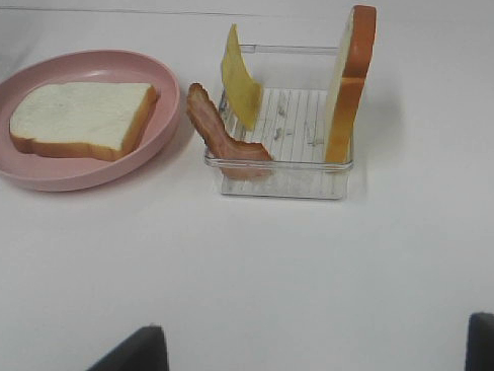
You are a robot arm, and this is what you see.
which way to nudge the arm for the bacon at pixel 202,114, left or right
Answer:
left
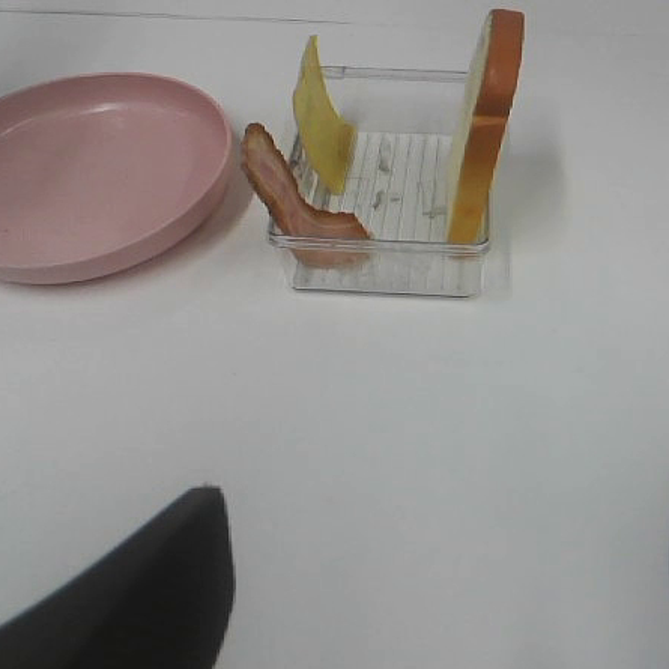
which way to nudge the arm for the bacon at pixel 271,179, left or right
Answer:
left
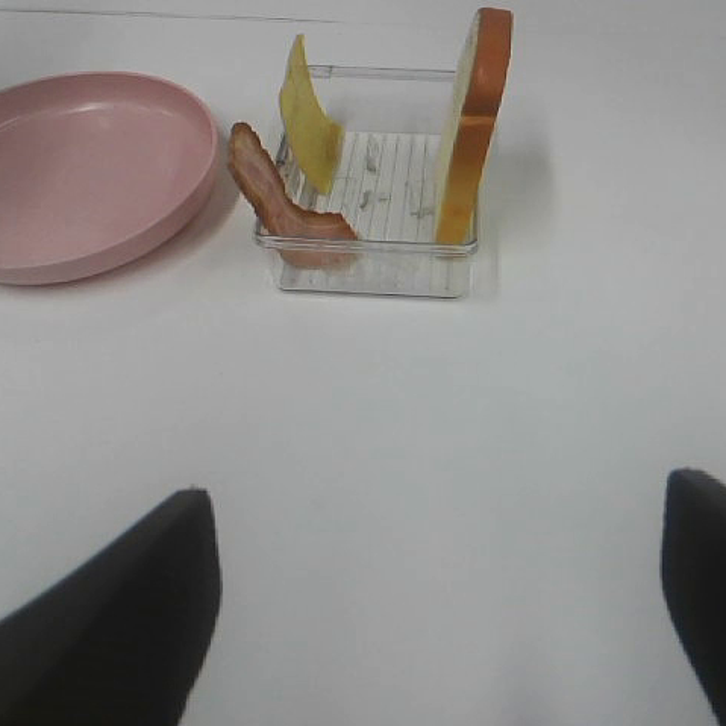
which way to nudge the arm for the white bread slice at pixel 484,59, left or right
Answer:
right
